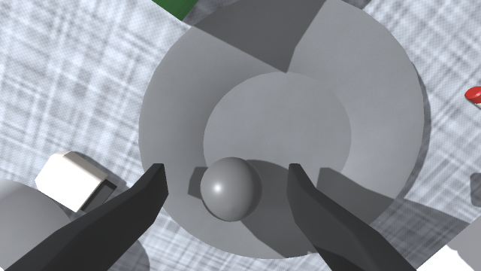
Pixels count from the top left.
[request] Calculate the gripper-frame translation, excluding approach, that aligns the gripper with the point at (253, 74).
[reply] 17 mm to the right / 62 mm up
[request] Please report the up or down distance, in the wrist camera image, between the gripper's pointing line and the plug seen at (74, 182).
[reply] 11 mm down
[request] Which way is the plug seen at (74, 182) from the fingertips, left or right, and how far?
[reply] 109 mm to the left
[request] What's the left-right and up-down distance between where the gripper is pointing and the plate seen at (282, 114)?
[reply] 37 mm to the right / 37 mm up
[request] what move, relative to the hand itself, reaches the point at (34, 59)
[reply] 121 mm to the left / 71 mm up / 26 mm forward
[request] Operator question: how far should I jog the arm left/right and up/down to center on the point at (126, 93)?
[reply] 67 mm to the left / 50 mm up
